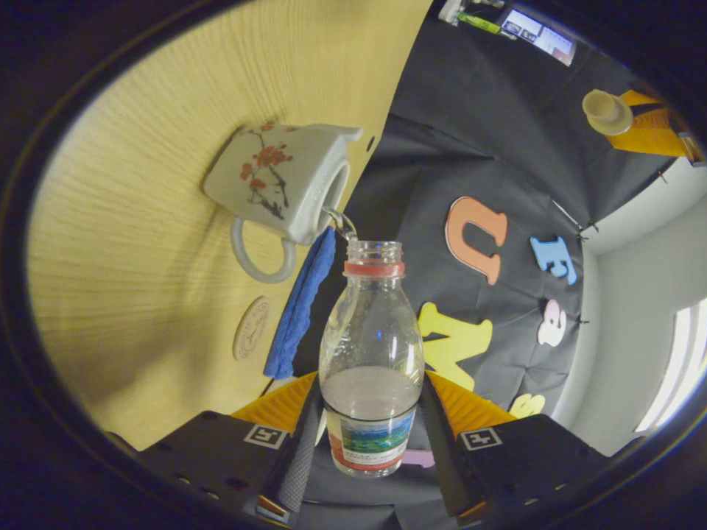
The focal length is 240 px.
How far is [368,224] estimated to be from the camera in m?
0.764

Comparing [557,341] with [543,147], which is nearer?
[543,147]

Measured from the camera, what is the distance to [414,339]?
113 millimetres

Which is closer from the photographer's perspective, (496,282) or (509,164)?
(496,282)

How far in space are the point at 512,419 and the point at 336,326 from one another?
0.102 meters

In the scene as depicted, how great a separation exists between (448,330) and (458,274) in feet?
0.751

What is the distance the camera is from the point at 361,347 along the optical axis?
10.8cm

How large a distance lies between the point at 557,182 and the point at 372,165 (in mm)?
1089

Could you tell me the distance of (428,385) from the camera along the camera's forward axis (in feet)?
0.373

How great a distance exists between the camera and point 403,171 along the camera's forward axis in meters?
0.854

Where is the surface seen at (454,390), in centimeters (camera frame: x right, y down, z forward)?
(5.4, 7.8, 10.3)

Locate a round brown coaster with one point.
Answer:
[250,327]

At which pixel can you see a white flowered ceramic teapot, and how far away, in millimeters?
(275, 180), 74 millimeters

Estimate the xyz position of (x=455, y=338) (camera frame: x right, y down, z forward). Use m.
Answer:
(0.341, 0.282, 0.708)

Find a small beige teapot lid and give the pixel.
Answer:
[607,112]

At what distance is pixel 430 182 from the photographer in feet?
2.800

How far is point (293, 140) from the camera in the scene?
0.075 m

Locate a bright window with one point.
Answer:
[673,368]

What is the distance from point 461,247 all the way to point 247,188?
2.818 ft

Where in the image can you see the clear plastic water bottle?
[371, 353]

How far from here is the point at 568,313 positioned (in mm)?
877

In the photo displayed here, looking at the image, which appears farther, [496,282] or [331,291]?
[496,282]
